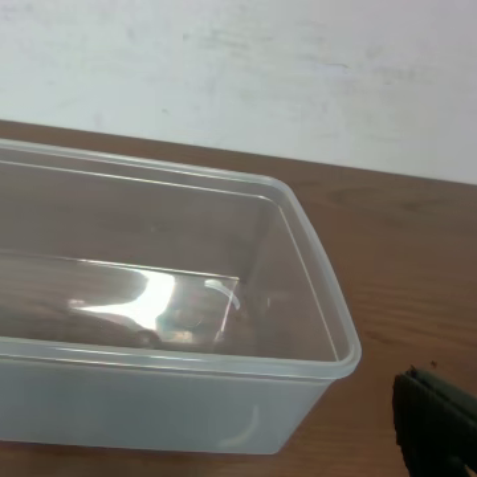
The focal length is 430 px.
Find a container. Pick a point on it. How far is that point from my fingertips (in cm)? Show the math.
Where the fingertips would meet: pixel (181, 391), depth ~ 9.5 cm
Container: pixel (107, 285), depth ~ 35.8 cm
Forward = object depth - fingertip depth = 35.8 - 9.5 = 26.3 cm
Right of the fingertips ~ -6.4 cm
Down from the fingertips ~ 0.5 cm
Straight-line distance = sqrt(forward**2 + right**2 + down**2) = sqrt(26.3**2 + (-6.4)**2 + 0.5**2) = 27.1 cm
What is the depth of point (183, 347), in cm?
31.7
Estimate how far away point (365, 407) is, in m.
0.30
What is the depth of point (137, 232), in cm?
35.9
